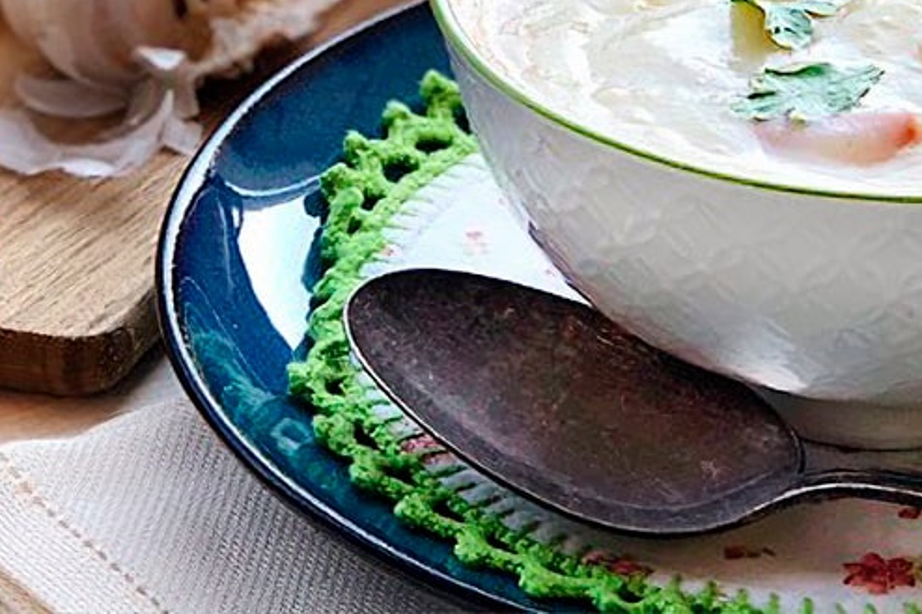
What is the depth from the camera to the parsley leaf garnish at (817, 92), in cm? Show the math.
Edges: (739, 100), (876, 86)
True size parallel to the image plane ≈ 1.9 cm
Size in the image = √((876 − 739)² + (100 − 86)²) = 138 px
Focal length ≈ 4990 px
Depth = focal length × true size / size in the image = 4990 × 1.9 / 138 = 68.7 cm
